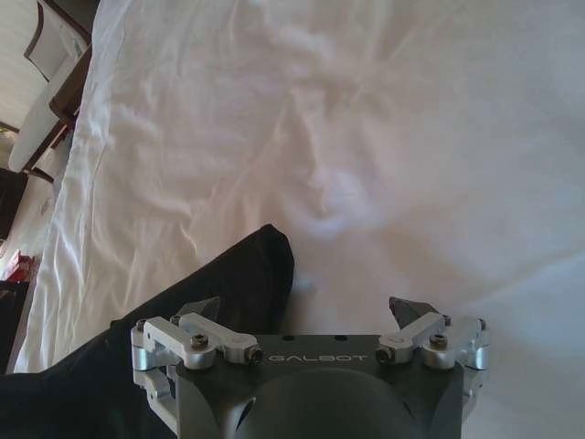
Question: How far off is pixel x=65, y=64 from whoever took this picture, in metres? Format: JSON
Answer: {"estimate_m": 2.971}

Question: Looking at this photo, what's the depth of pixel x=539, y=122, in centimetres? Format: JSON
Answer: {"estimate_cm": 18.6}

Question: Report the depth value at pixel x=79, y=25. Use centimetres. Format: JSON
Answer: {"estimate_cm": 245.3}

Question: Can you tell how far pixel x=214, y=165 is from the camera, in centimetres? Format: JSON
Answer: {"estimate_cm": 42.1}

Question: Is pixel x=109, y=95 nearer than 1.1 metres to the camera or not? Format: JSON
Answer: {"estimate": true}

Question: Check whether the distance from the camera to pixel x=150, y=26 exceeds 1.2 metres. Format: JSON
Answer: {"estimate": false}

